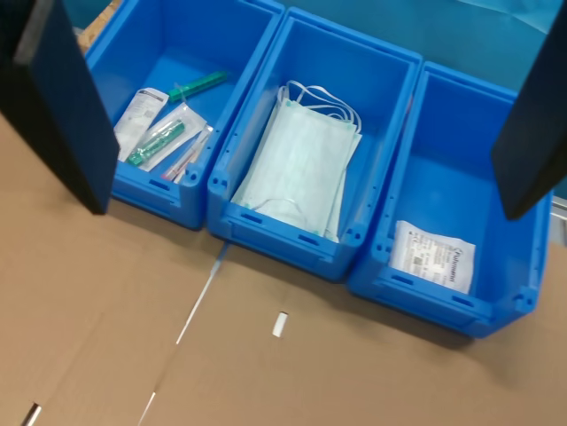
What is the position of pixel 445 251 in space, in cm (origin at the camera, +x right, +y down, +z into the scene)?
(16.8, 4.2, 58.0)

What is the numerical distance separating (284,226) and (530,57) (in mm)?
422

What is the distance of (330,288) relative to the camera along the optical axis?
57.3cm

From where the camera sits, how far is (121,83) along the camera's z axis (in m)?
0.599

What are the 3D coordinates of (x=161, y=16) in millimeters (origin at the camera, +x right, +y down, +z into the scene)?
(-144, -227, 640)

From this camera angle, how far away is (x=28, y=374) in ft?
1.519

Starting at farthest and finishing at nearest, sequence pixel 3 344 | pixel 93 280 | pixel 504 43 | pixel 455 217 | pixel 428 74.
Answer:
1. pixel 504 43
2. pixel 455 217
3. pixel 428 74
4. pixel 93 280
5. pixel 3 344

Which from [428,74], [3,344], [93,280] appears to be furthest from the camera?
[428,74]

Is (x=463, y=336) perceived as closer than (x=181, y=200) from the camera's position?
No

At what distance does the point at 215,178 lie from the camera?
0.491 meters

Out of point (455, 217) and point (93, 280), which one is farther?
point (455, 217)

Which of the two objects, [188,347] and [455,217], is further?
[455,217]

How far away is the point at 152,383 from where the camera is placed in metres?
0.479

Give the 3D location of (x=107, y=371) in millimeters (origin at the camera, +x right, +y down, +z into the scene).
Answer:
(-154, 138, 478)

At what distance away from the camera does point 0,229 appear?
1.768 ft

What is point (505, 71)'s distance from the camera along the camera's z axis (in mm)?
738

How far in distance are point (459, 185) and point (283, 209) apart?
23.1cm

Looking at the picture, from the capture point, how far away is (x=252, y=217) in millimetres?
535

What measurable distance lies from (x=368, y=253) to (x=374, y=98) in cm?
22.7

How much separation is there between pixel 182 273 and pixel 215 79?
0.253 metres

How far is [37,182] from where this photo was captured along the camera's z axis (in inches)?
22.81

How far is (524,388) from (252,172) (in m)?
0.356

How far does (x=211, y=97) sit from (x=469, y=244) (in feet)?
1.129
